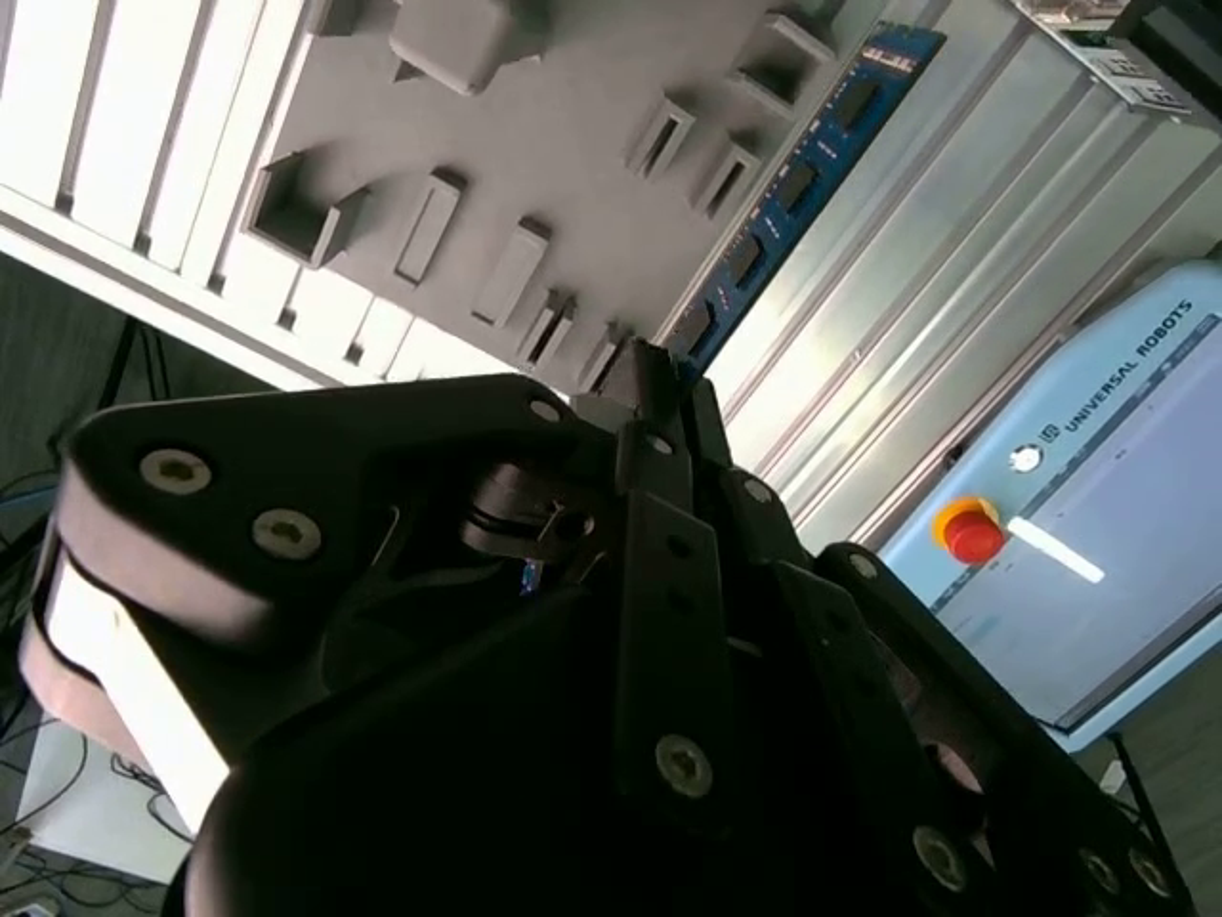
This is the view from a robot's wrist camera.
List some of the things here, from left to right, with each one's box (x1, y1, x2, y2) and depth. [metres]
gray plastic block: [246, 153, 369, 269], 0.360 m
gray plastic board: [277, 0, 884, 390], 0.366 m
gray plastic block: [390, 0, 542, 96], 0.213 m
gray plastic block: [395, 172, 464, 287], 0.361 m
gray plastic block: [472, 220, 550, 327], 0.370 m
gray plastic block: [519, 290, 577, 367], 0.389 m
gray plastic block: [579, 323, 630, 392], 0.391 m
gray plastic block: [624, 97, 695, 178], 0.336 m
gray plastic block: [693, 141, 760, 220], 0.348 m
gray plastic block: [729, 13, 834, 118], 0.323 m

